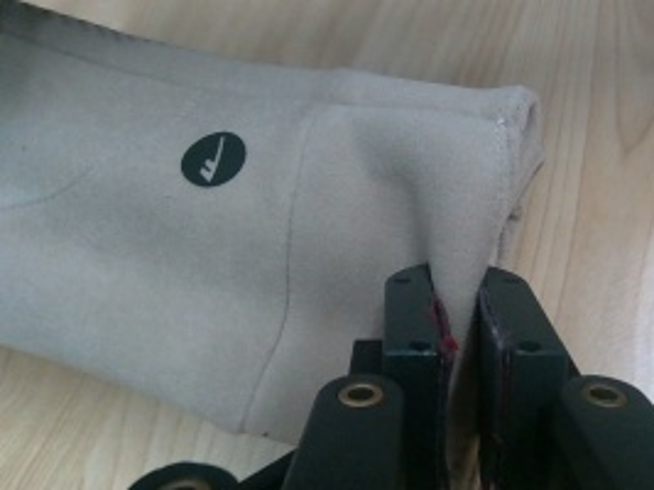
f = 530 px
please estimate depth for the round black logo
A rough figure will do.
14 cm
